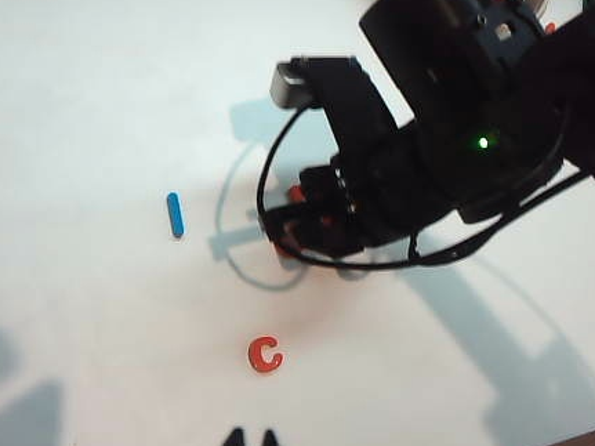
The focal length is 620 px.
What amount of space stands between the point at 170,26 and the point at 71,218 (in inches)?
6.85

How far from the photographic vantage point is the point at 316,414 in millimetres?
439

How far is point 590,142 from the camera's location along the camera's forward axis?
0.793 feet

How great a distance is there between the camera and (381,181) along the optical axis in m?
0.356

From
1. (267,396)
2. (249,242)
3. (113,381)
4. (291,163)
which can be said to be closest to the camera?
(113,381)

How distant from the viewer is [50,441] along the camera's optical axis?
0.382m

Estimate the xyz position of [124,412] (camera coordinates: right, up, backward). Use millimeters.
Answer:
(-108, -118, -400)

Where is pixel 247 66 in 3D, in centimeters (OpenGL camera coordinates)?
(-4.0, 12.6, -50.4)

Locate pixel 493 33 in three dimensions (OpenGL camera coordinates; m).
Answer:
(0.090, 0.087, -0.283)

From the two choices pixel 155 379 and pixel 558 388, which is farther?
pixel 558 388

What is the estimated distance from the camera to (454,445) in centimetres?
46.6

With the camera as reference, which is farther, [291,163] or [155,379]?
[291,163]

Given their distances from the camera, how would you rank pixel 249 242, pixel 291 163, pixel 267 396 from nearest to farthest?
pixel 267 396, pixel 249 242, pixel 291 163

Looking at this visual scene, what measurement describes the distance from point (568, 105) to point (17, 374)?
339mm

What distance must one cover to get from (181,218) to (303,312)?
0.111 metres

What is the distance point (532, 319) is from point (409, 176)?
0.249m

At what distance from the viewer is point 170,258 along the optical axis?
1.436 feet

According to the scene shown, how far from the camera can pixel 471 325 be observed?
50.2 cm

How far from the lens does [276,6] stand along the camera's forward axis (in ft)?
1.746

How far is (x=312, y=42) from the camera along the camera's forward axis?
1.750 feet

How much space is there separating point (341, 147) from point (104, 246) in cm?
17.5

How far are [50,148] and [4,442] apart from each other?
18.8 centimetres
